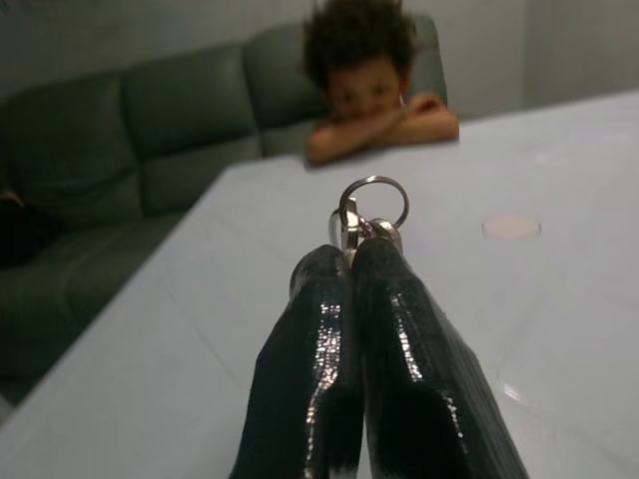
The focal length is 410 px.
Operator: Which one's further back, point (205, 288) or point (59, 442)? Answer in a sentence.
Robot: Point (205, 288) is farther.
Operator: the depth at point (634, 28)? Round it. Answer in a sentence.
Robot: It's 37 in away.
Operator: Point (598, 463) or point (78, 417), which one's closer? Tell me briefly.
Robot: Looks like point (598, 463).
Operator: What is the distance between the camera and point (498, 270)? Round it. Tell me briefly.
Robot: Estimated at 13 in.
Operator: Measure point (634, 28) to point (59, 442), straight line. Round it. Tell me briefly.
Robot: About 51 in, straight-line.
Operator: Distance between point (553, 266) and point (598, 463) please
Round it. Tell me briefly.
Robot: Just about 7 in.
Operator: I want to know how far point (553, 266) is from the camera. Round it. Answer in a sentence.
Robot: It's 13 in away.
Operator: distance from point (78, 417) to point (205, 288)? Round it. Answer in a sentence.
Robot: My estimate is 6 in.
